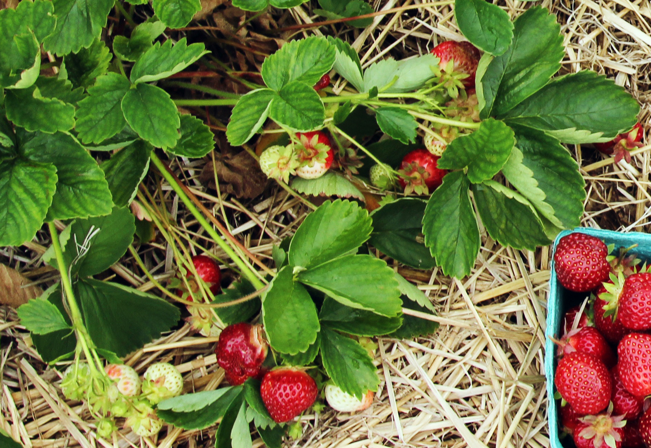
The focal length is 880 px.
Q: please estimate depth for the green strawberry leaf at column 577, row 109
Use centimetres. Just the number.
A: 46.7
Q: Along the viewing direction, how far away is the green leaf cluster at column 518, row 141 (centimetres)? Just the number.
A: 46.9
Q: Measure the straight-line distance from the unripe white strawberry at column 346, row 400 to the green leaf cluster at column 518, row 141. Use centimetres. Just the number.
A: 17.1
